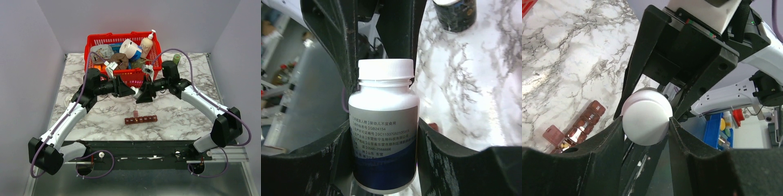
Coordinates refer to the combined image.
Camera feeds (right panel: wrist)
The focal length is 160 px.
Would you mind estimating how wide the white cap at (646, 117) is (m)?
0.046 metres
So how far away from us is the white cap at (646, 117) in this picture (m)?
0.129 metres
